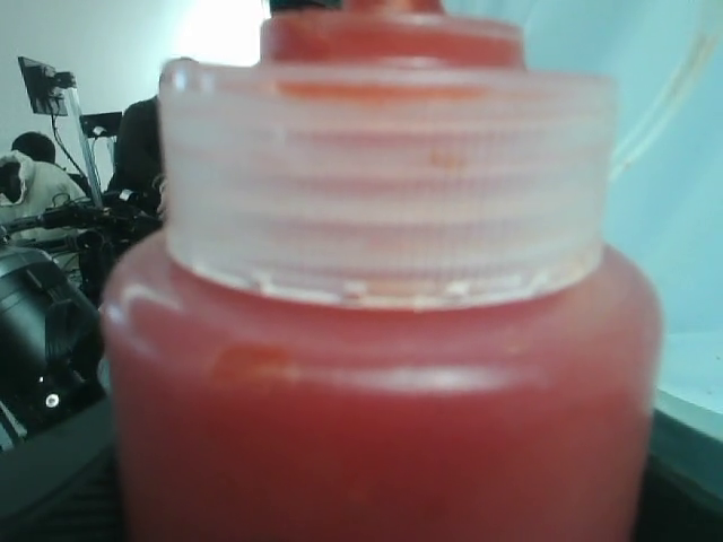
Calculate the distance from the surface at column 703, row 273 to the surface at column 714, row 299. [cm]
3.1cm
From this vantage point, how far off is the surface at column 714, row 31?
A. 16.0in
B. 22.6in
B
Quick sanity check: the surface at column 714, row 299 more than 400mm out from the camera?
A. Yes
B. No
A
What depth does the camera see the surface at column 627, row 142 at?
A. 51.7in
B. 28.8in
B
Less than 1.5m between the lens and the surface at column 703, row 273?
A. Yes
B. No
A
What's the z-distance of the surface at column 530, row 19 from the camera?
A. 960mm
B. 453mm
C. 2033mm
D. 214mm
A
